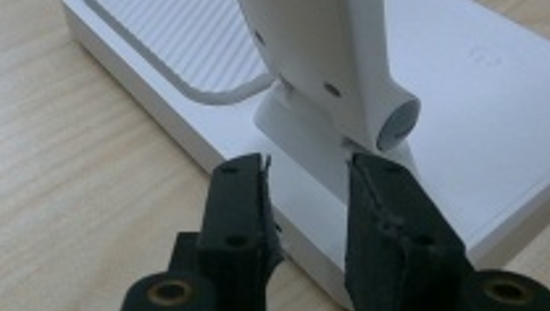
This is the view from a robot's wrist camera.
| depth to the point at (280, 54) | 11 centimeters. |
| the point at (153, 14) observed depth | 19 centimeters. |
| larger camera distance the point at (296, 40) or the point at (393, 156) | The point at (393, 156). |
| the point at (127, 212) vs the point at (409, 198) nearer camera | The point at (409, 198). |
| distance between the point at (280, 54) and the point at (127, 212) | 7 centimeters. |
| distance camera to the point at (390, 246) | 8 centimeters. |
